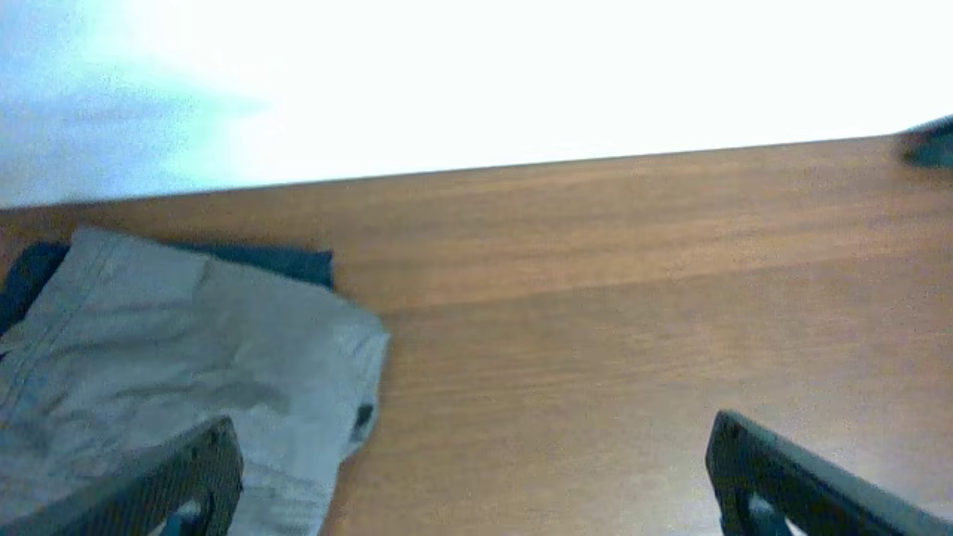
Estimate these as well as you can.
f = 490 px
<question>Sideways move to line up with the grey cloth near column 170, row 337, please. Use inches. Round it.</question>
<answer>9 to the left</answer>
<question>the dark garment near column 300, row 265 less than 20in from the end effector fingertips</question>
<answer>yes</answer>
<question>What is the depth gap between the gripper fingertips and the grey cloth near column 170, row 337, along the approach direction only? Use inches. Round it. Digits only.</question>
<answer>9</answer>
